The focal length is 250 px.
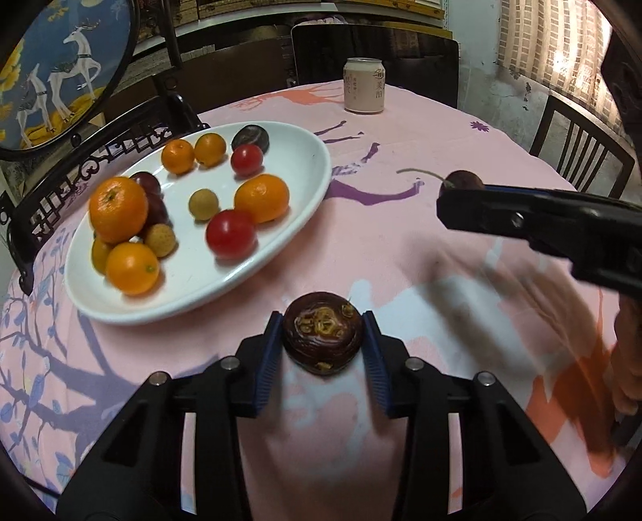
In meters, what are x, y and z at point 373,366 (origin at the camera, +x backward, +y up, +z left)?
(-0.090, -0.045, -0.021)

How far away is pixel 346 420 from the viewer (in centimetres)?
9.6

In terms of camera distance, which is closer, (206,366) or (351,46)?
(206,366)

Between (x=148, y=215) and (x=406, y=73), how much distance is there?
1.998m

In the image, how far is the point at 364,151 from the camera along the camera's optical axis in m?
0.244

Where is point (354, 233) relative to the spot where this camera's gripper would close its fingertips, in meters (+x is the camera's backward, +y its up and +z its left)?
(-0.040, 0.049, -0.024)

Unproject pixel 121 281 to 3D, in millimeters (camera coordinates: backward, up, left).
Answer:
(-115, -17, 123)

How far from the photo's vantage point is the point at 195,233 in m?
0.172

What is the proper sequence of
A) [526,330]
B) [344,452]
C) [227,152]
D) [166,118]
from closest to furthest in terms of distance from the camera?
1. [344,452]
2. [526,330]
3. [227,152]
4. [166,118]

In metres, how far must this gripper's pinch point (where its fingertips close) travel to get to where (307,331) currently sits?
0.027

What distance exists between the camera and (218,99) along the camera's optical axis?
826mm

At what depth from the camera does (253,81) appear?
83.0 cm

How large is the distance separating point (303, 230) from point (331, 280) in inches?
1.82

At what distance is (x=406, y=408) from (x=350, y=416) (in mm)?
48

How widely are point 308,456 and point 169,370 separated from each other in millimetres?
89

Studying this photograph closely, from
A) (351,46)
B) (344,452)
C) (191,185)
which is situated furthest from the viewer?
(351,46)

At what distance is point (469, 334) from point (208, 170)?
0.275 m

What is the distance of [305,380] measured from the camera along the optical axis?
0.110m

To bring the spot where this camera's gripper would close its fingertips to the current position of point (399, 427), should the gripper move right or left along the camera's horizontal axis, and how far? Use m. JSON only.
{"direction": "right", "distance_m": 0.037}

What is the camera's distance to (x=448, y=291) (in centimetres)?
13.6

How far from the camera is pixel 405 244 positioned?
0.162 metres

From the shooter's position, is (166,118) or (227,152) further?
(166,118)

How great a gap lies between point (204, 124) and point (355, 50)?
7.573ft

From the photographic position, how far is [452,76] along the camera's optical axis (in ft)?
3.517

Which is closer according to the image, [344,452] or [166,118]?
[344,452]

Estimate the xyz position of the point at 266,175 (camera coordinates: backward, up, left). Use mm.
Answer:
(-156, 53, 36)

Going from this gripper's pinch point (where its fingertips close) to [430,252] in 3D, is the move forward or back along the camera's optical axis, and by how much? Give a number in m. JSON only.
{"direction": "forward", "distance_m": 0.025}
